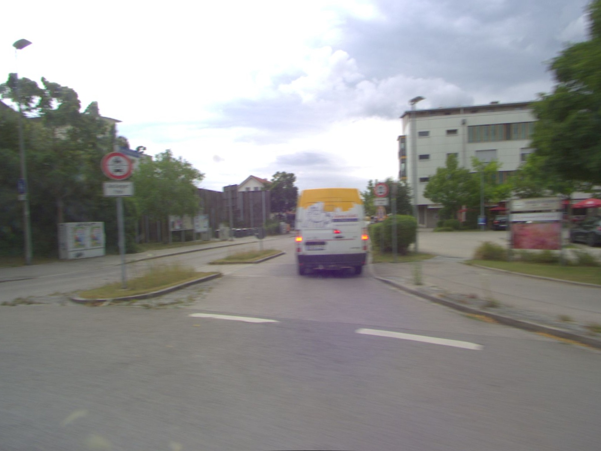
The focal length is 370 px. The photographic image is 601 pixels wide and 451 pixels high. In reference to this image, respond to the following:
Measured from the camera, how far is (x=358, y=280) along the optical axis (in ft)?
31.9

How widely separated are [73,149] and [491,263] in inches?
764

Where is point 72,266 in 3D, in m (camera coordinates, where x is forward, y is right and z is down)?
(14.41, -8.78, 1.52)

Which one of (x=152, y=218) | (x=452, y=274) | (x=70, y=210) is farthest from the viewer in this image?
(x=152, y=218)

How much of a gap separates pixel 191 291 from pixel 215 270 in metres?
2.80

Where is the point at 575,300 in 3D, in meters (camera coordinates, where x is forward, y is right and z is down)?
(6.01, 4.58, 1.19)

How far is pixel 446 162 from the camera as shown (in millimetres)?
37506

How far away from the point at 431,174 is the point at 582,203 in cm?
1653

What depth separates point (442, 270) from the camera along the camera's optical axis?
1006cm

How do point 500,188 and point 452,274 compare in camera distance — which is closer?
point 452,274

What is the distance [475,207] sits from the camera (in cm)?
3810

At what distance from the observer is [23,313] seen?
6.52 meters

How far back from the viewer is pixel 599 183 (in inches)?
334

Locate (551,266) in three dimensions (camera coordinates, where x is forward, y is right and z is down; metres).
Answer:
(10.54, 7.31, 1.14)

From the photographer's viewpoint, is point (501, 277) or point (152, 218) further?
point (152, 218)

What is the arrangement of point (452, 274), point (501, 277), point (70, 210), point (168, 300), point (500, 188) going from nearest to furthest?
1. point (168, 300)
2. point (501, 277)
3. point (452, 274)
4. point (70, 210)
5. point (500, 188)

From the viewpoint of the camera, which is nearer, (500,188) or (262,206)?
(500,188)

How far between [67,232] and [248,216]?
30.5 meters

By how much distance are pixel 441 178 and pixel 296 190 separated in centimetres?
1828

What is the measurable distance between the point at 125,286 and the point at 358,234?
5.85 m

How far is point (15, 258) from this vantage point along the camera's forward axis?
52.4 feet

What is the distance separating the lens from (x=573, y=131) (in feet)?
23.4

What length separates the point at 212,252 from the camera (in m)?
20.3
